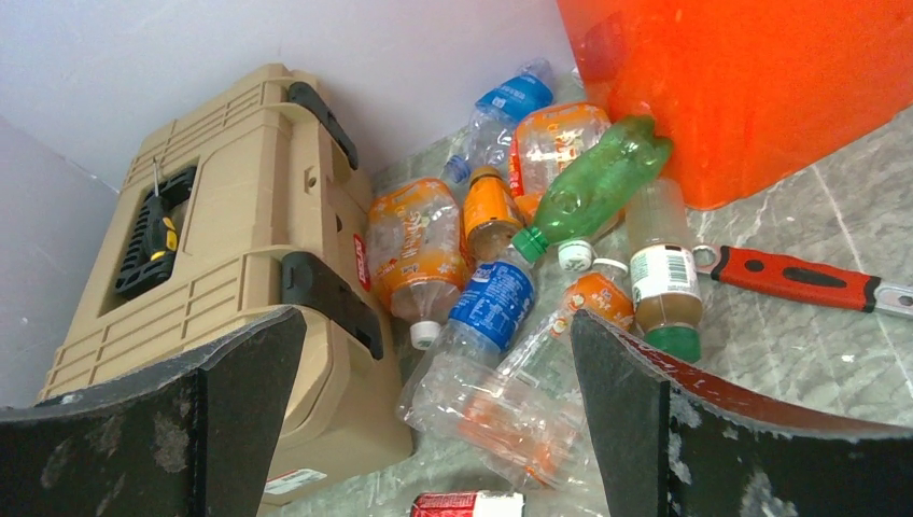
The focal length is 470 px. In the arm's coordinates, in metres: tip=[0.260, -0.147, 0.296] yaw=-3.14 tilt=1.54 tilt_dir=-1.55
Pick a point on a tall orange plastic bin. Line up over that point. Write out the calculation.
Tall orange plastic bin: at (769, 80)
Going straight down, the gripper lands at: (584, 491)
Gap right in the image: about 0.191 m
Gap up in the image: about 0.232 m
Image right, in the arm's axes = (cos(yaw), sin(yaw)) = (cos(-3.14), sin(-3.14)) = (-1.000, -0.002)
Image up, in the arm's axes = (-sin(yaw), cos(yaw)) = (0.002, -1.000)
Move = gap right * image right + gap up * image up = 0.191 * (-1.000, -0.002) + 0.232 * (0.002, -1.000) = (-0.191, -0.232) m
Target = tip + move = (0.260, -0.147) + (-0.191, -0.232) = (0.069, -0.379) m
Distance to move = sqrt((-0.191)^2 + (-0.232)^2) = 0.301 m
Already lined up (within 0.02 m)? 0.301 >= 0.02, so no
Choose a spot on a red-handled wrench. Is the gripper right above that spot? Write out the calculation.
Red-handled wrench: at (777, 275)
Going straight down, the gripper lands at: (584, 491)
Gap right in the image: about 0.181 m
Gap up in the image: about 0.144 m
Image right, in the arm's axes = (cos(yaw), sin(yaw)) = (cos(-3.14), sin(-3.14)) = (-1.000, -0.002)
Image up, in the arm's axes = (-sin(yaw), cos(yaw)) = (0.002, -1.000)
Move = gap right * image right + gap up * image up = 0.181 * (-1.000, -0.002) + 0.144 * (0.002, -1.000) = (-0.181, -0.144) m
Target = tip + move = (0.260, -0.147) + (-0.181, -0.144) = (0.079, -0.291) m
Distance to move = sqrt((-0.181)^2 + (-0.144)^2) = 0.231 m
Lined up (within 0.02 m)? 0.231 >= 0.02, so no
